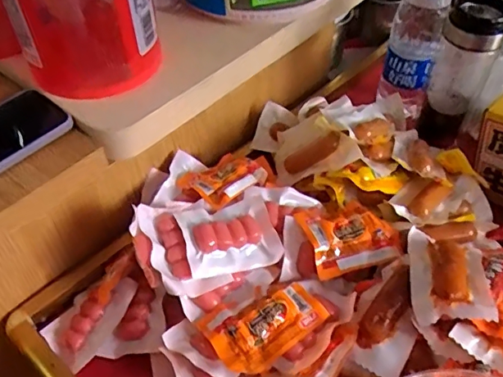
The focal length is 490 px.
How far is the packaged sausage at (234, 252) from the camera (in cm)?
45.0
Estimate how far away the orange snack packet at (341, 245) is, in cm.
45.9
